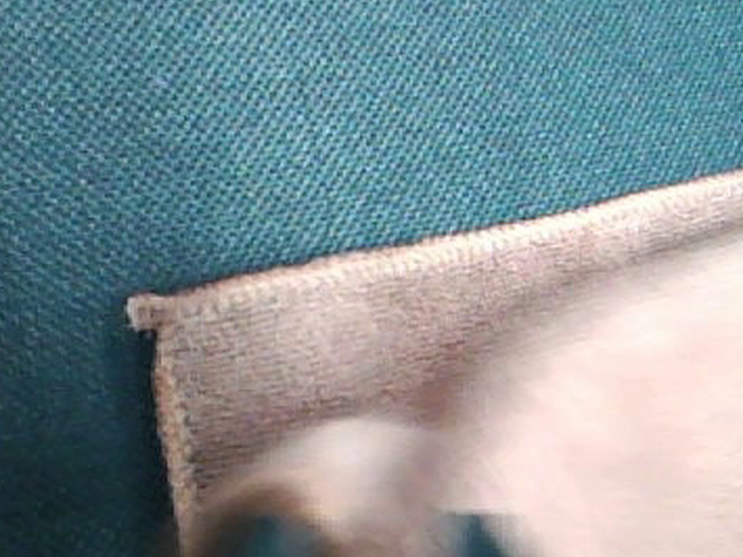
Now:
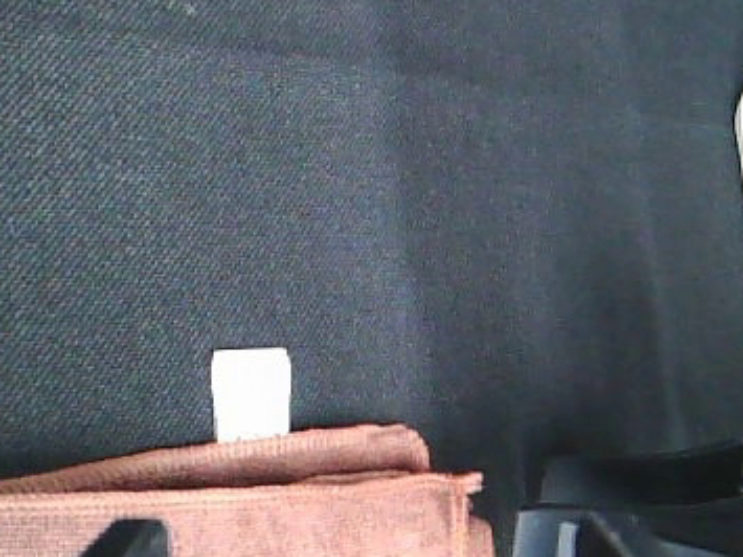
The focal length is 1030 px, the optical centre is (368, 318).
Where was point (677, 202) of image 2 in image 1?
out of view
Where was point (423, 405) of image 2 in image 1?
out of view
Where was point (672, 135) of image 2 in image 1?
out of view
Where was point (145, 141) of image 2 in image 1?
out of view
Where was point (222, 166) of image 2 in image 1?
out of view
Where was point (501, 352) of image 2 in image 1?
out of view
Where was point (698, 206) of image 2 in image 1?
out of view
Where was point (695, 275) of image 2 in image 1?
out of view
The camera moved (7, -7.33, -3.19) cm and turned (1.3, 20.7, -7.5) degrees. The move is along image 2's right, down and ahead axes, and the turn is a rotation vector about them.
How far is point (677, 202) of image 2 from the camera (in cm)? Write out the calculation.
In image 1: out of view, so can't triangulate
Depth ≈ 47.9 cm
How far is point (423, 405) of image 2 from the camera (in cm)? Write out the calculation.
In image 1: out of view, so can't triangulate
Depth ≈ 35.7 cm
